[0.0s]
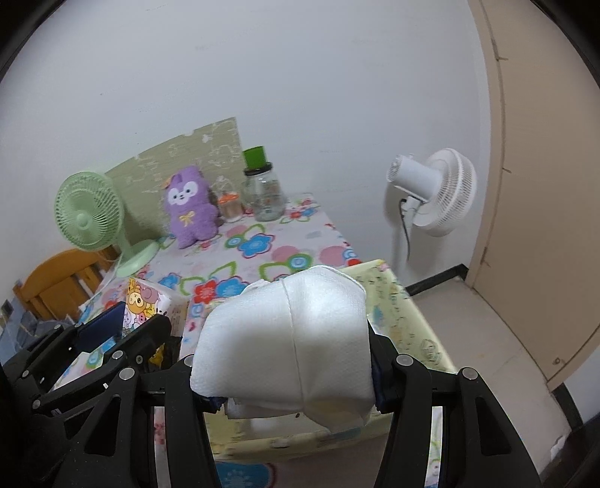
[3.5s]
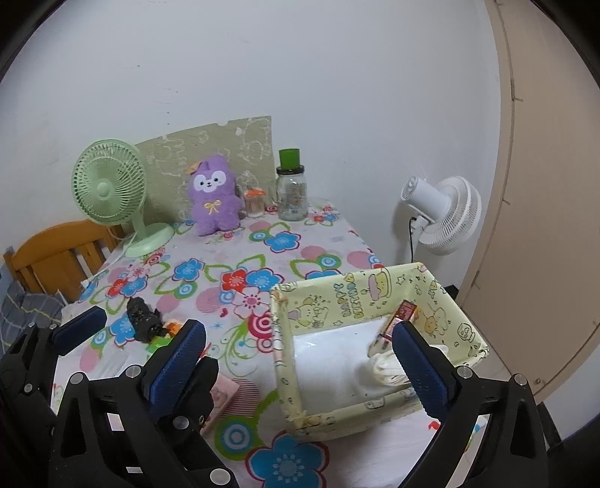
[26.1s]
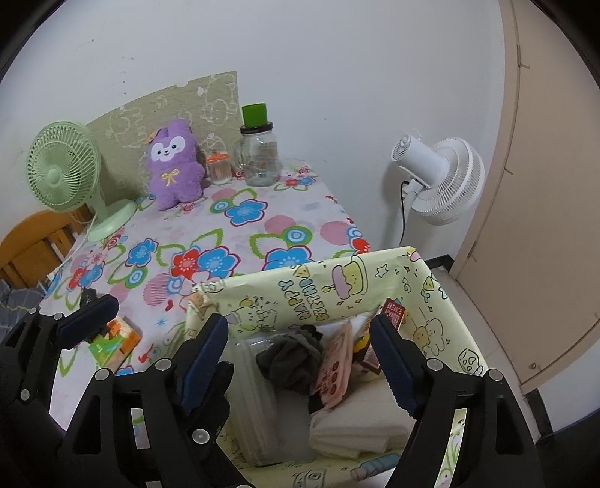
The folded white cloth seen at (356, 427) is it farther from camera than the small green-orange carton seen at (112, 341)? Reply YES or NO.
NO
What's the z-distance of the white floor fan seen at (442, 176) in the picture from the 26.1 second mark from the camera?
Roughly 52.1 cm from the viewpoint.
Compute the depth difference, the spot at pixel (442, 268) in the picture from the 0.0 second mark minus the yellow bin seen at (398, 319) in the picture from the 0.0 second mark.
Depth difference is 87.7 cm.
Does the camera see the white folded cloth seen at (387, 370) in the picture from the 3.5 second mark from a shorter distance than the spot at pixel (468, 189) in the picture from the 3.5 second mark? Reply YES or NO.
YES
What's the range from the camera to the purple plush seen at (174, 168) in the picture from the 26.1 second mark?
Its depth is about 43.5 cm.
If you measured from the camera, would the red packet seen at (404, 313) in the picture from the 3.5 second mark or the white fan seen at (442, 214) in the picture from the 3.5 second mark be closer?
The red packet is in front.
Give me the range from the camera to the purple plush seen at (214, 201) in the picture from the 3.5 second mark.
It's 54.9 cm away.
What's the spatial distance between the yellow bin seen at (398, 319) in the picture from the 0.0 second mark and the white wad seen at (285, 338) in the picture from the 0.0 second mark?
Approximately 15.7 cm.
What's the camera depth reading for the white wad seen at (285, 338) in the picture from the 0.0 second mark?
It's roughly 8.1 cm from the lens.
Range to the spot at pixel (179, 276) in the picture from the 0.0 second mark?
Somewhere near 46.0 cm.
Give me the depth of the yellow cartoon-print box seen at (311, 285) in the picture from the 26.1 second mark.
Somewhere near 18.9 cm.
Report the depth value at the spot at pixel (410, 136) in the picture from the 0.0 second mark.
Somewhere near 65.6 cm.
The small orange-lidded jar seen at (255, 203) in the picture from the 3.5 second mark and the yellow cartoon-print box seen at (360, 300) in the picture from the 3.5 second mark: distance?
About 44.7 cm apart.
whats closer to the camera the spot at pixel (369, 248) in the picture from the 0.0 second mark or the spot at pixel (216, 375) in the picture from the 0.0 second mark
That would be the spot at pixel (216, 375) in the picture from the 0.0 second mark.
